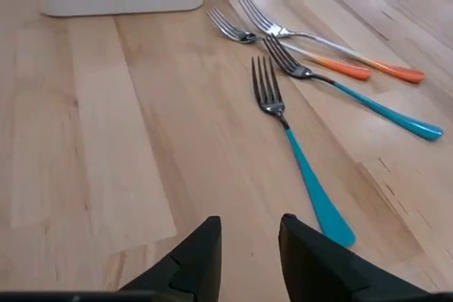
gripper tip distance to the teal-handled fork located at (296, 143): 138 millimeters
